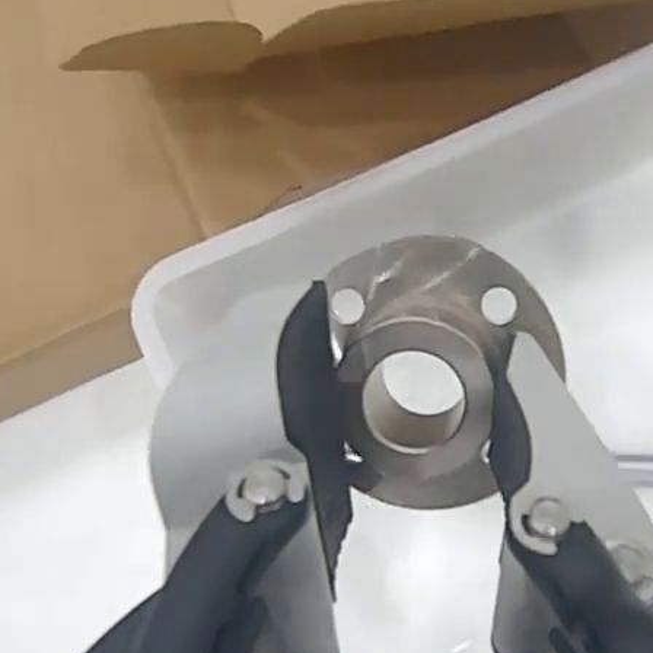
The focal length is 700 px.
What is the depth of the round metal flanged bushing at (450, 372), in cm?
13.5
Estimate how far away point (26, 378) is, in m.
0.30
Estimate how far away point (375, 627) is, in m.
0.32
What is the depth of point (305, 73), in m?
0.29
